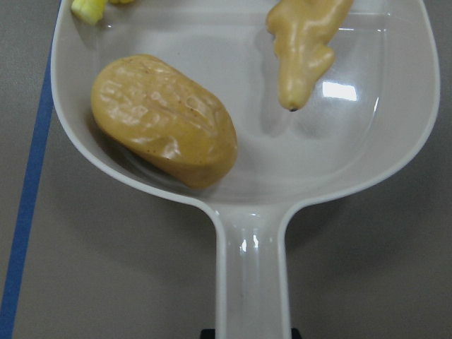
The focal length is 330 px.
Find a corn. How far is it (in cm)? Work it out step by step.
Location: (88, 10)
Opposite edges: (73, 12), (102, 12)
Size in the image = 102 - 73 = 29 px
True size ≈ 1.7 cm
Depth = focal length × true size / size in the image = 330 × 1.7 / 29 = 19.3 cm
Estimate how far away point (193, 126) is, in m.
0.167
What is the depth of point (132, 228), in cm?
21.0
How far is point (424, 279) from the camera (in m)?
0.206
